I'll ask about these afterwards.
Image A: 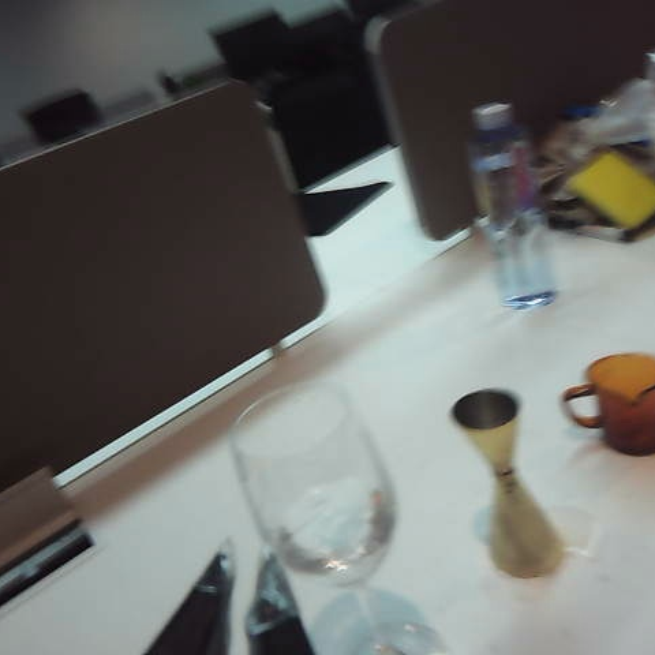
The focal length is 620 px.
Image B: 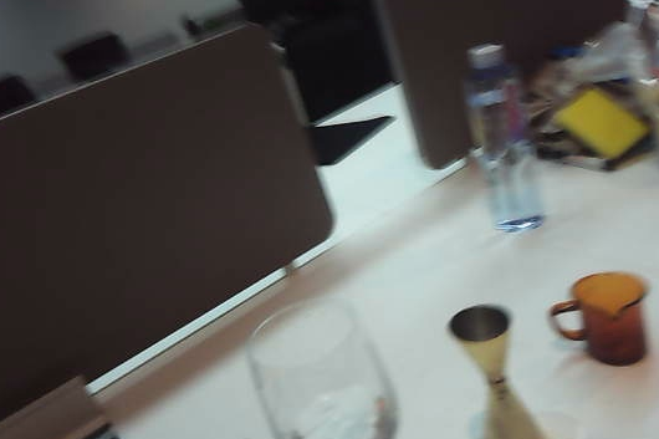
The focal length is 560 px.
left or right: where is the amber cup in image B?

Right.

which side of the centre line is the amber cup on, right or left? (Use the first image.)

Right.

